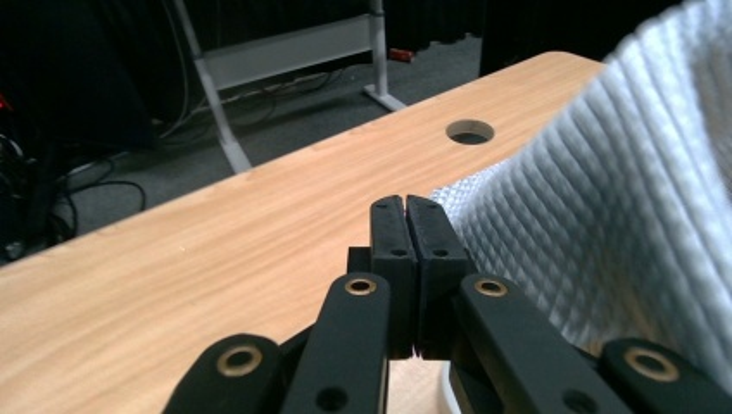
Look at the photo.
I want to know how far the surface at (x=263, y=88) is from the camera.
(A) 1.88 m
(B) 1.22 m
(A) 1.88 m
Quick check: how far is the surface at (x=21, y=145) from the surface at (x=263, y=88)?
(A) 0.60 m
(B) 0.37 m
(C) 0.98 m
(C) 0.98 m
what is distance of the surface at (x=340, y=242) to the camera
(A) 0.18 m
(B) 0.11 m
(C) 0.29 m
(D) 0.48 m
(C) 0.29 m
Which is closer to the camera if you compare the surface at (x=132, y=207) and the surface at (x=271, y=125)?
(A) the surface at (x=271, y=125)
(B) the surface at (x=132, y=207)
(B) the surface at (x=132, y=207)
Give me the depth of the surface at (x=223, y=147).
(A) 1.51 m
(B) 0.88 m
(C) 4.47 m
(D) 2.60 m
(A) 1.51 m
